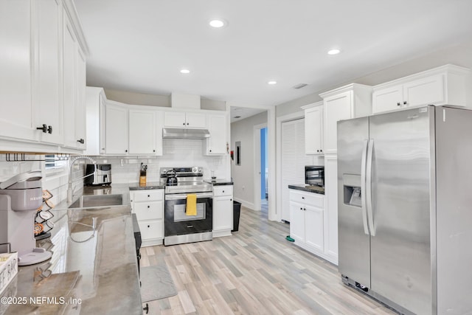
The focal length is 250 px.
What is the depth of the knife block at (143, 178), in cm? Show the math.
Opposite edges: (142, 169), (142, 186)
Real span: about 28.2 cm
Span in the image = 186 - 169 = 17 px
Depth = focal length * real span / span in the image = 250 * 28.2 / 17 = 414.7 cm
